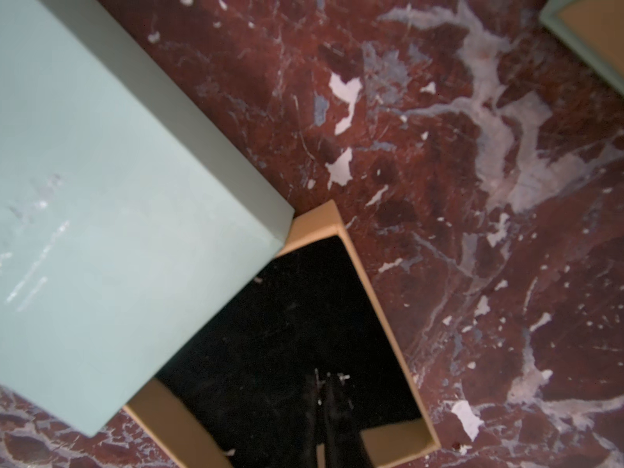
the surface at (525, 442) observed depth: 135 millimetres
closer one (the surface at (39, 447), the surface at (84, 415)): The surface at (84, 415)
the surface at (224, 51) depth (from camera): 85 millimetres
the surface at (514, 39) observed depth: 82 millimetres
the surface at (394, 307) camera range: 112 millimetres
the surface at (314, 144) depth: 93 millimetres
the surface at (525, 442) distance from the surface at (224, 51): 217 millimetres
